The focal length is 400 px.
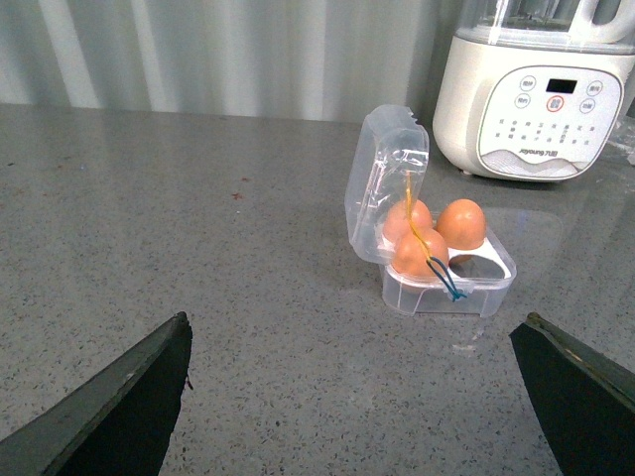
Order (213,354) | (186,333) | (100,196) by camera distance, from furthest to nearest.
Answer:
(100,196) > (213,354) > (186,333)

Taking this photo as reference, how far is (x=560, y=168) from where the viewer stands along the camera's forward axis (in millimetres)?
493

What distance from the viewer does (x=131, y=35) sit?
2.251ft

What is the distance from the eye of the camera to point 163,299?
30.8cm

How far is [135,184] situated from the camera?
0.478m

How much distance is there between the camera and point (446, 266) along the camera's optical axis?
0.292 meters

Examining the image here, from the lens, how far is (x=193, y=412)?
0.753 feet

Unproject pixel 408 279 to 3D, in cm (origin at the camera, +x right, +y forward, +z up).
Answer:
(6.7, 29.2, -2.6)

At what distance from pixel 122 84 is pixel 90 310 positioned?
0.591 meters

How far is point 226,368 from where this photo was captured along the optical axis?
10.11 inches

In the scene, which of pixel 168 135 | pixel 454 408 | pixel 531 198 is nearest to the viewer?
pixel 454 408

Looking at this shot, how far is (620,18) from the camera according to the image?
45.3 centimetres

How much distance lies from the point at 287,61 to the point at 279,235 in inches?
17.59

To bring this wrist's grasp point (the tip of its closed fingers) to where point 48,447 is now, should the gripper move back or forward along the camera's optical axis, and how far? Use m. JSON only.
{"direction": "back", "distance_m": 0.043}

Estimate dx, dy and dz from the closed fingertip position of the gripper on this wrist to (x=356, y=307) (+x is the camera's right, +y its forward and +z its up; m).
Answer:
(0.022, 0.210, -0.029)

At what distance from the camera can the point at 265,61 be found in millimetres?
710

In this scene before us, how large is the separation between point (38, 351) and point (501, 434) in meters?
0.296

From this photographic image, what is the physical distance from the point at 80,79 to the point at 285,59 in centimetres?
38.4

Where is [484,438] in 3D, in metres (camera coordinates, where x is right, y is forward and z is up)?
(0.096, 0.224, -0.111)

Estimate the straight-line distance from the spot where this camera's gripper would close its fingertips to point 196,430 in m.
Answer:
0.163

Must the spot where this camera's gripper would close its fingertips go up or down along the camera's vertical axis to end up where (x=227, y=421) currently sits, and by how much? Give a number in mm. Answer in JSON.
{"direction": "down", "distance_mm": 80}

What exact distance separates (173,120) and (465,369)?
65.4 centimetres

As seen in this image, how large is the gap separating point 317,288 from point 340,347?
0.066m

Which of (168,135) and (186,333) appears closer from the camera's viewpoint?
(186,333)

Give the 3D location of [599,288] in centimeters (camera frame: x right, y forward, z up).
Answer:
(25.3, 35.1, -3.9)

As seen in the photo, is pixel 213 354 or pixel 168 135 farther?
pixel 168 135

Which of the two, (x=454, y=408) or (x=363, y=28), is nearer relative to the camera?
(x=454, y=408)
